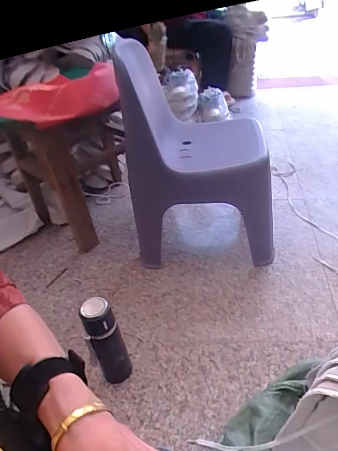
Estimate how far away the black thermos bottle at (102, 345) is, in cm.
78.2
